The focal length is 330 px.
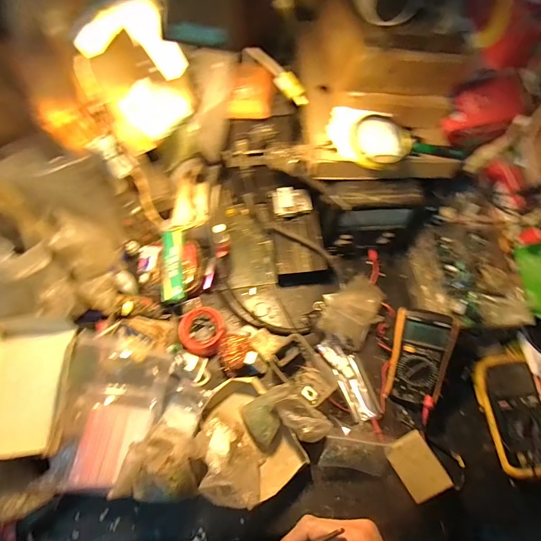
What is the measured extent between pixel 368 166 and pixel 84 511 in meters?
0.723

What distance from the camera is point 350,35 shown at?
50.4 centimetres

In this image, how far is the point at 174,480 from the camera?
50.1 centimetres

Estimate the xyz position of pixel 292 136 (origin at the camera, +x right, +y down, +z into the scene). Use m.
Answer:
(0.043, -0.259, 0.645)

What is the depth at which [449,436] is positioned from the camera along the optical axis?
591mm

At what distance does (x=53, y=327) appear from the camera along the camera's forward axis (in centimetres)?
57.0

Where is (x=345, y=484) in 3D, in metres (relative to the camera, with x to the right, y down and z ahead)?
(0.126, 0.361, 0.557)

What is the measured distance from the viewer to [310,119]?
24.28 inches

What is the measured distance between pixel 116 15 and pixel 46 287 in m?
0.403

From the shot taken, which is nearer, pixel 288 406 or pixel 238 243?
pixel 288 406

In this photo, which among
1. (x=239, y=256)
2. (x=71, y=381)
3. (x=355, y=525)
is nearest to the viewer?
(x=355, y=525)

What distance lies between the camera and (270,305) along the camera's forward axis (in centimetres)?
68.7

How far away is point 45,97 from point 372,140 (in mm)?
472

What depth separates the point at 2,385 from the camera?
51.6cm

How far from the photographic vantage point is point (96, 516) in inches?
21.28

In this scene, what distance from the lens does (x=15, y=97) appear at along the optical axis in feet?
1.376

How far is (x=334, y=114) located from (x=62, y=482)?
0.729 meters

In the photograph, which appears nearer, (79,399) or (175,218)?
(79,399)

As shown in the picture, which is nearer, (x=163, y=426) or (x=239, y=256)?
(x=163, y=426)

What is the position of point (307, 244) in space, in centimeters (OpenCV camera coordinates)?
(7.2, -5.2, 65.8)

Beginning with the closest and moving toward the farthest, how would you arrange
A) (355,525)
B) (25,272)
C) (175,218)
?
(355,525), (25,272), (175,218)

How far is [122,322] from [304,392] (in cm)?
35.8

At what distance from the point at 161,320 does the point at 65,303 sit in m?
0.166
